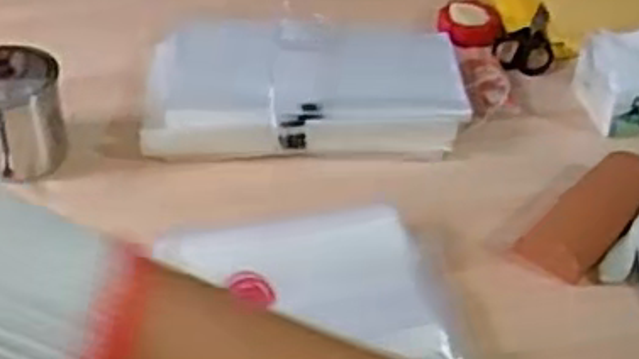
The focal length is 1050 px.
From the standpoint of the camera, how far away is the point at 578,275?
865 mm

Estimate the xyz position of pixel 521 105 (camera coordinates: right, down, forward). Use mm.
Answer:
(200, -73, 1035)

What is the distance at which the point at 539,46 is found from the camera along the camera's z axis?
1.125 m

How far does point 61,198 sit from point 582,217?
1.530 ft

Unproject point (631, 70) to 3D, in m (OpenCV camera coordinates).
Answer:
(0.298, -0.105, 0.990)

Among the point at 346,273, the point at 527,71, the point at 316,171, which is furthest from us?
the point at 527,71

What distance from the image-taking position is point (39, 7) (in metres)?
1.184

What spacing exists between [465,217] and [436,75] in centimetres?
15.2

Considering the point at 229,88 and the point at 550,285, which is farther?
the point at 229,88

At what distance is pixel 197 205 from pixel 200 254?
12.6 centimetres

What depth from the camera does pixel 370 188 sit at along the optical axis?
96.7 centimetres

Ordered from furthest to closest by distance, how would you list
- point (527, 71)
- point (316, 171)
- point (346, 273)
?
point (527, 71) > point (316, 171) > point (346, 273)

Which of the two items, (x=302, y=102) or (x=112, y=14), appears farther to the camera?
(x=112, y=14)

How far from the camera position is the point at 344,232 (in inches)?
34.42

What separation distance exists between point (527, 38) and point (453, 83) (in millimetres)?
182

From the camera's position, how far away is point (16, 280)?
222 millimetres

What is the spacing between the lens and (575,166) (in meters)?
0.976

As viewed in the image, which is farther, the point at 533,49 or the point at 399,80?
the point at 533,49

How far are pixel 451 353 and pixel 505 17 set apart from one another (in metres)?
0.492

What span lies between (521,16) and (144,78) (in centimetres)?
41.2

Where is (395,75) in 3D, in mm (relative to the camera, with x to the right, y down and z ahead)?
(73, -99, 1004)

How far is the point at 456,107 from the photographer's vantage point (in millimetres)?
983

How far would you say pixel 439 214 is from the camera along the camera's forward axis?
3.098 feet
